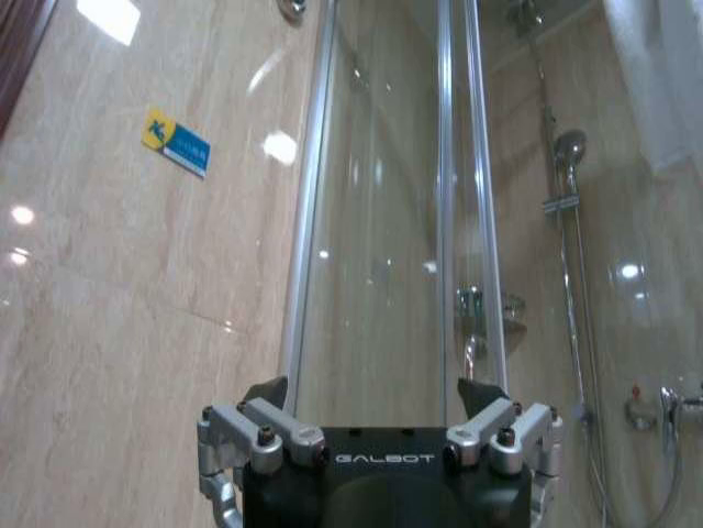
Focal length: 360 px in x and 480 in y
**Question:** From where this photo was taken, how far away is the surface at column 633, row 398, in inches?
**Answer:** The depth is 41 inches.

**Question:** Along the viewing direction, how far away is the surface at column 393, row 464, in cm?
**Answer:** It's roughly 12 centimeters from the lens.

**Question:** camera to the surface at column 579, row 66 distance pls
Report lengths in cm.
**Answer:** I'd say 144 centimeters.

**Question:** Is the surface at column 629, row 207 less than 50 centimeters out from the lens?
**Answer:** no

